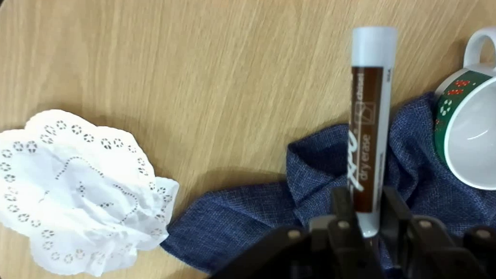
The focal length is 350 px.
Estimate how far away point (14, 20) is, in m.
0.352
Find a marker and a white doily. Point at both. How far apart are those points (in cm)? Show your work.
Marker: at (368, 137), depth ≈ 15.2 cm
White doily: at (83, 190), depth ≈ 42.3 cm
Difference across the image ≈ 29.5 cm
Depth difference = 42.3 − 15.2 = 27.1 cm
Total distance = √(difference across the image² + depth difference²) = √(29.5² + 27.1²) = 40.1 cm
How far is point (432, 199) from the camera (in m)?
0.432
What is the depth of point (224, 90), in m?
0.386
